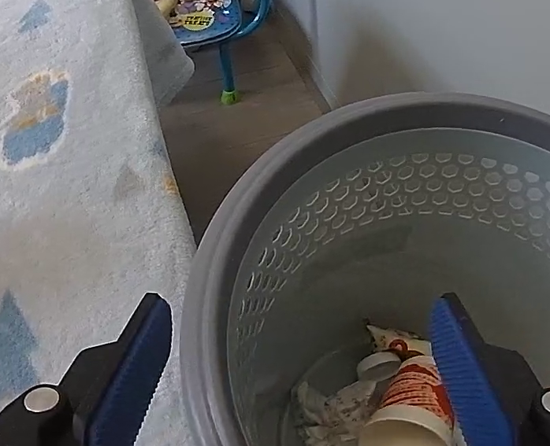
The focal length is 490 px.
Tell me the distance from the viewpoint to the spot at pixel (125, 249). A rough figure will do.
Looks like 23 centimetres.
Tell me the distance from the viewpoint to the spot at pixel (295, 293). A rough figure will do.
Looks like 30 centimetres.
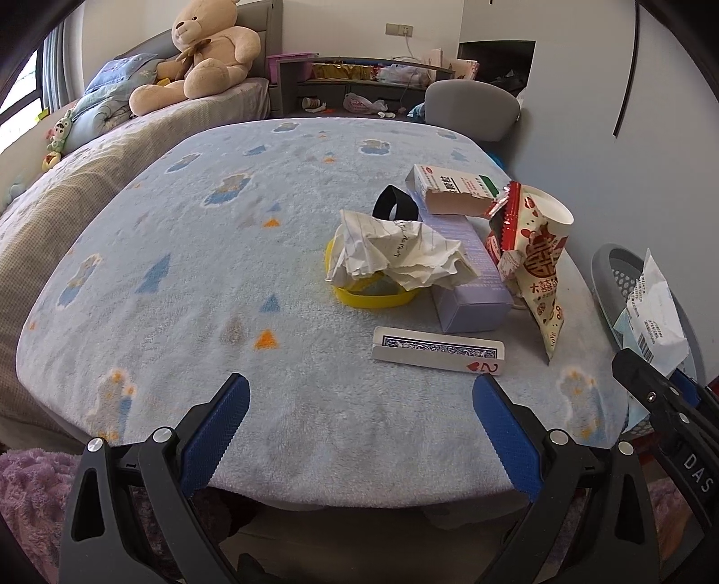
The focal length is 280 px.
Tell me the distance from the viewpoint to the spot at pixel (503, 272). A rough figure will do.
Looks like 16 centimetres.
Tell me the distance from the viewpoint to the spot at pixel (160, 378). A rough figure will do.
Looks like 14 centimetres.
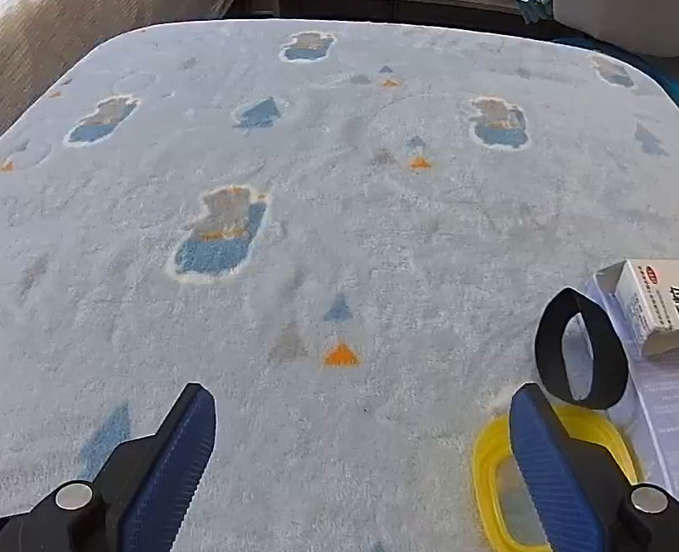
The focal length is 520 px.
Tell me the distance from the viewpoint to the spot at pixel (376, 1). A rough figure will do.
Looks like 116 centimetres.
Tell me the distance from the viewpoint to the spot at pixel (421, 256). A rough figure will do.
Looks like 30 centimetres.
